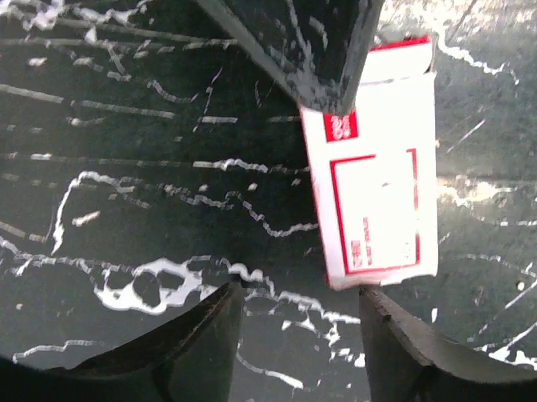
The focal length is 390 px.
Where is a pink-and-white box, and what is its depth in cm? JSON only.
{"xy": [373, 155], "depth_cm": 11.9}
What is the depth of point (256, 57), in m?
0.08
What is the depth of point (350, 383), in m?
0.18
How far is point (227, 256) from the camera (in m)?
0.15
